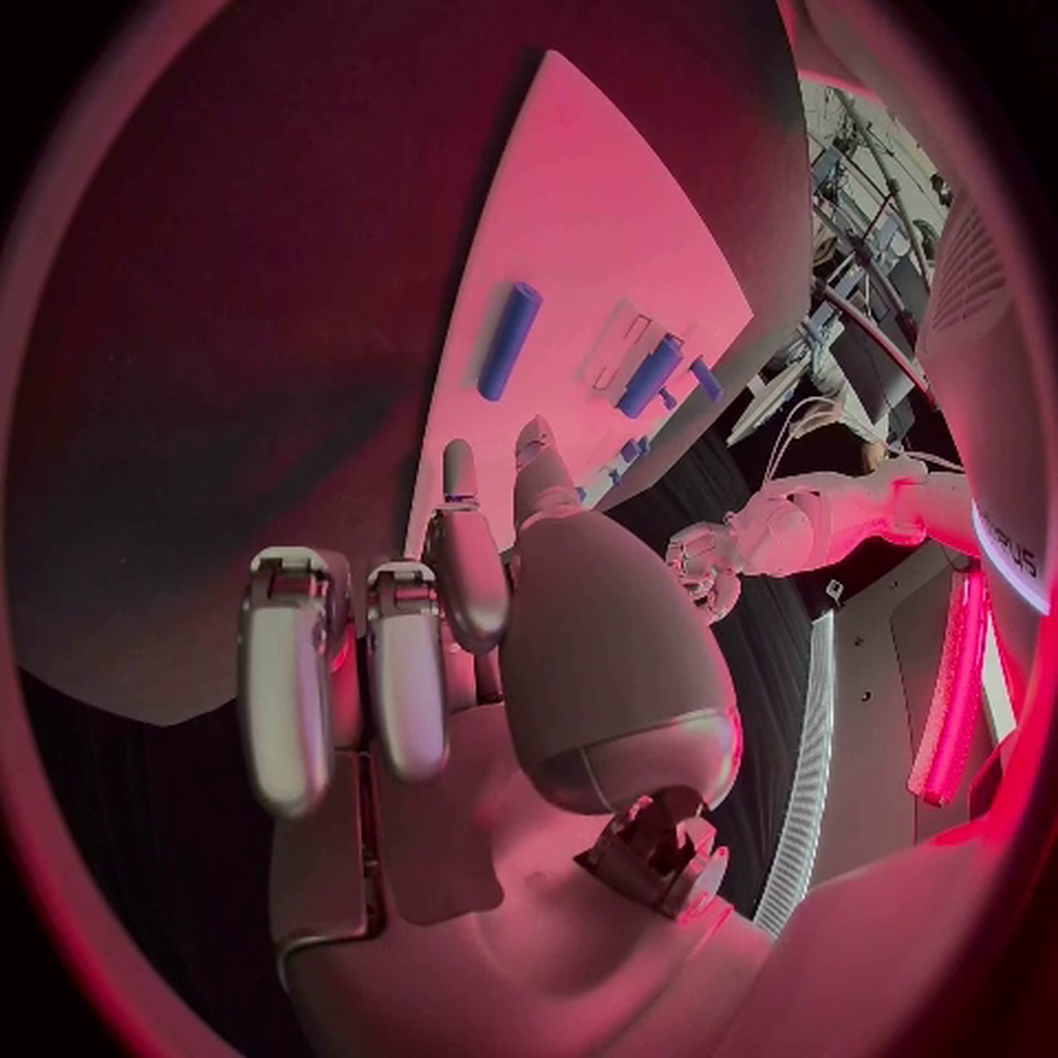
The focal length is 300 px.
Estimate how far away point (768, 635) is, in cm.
149.1
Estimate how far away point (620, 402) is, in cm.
22.8
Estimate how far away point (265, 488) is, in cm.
12.0
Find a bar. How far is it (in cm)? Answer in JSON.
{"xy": [510, 340], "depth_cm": 12.6}
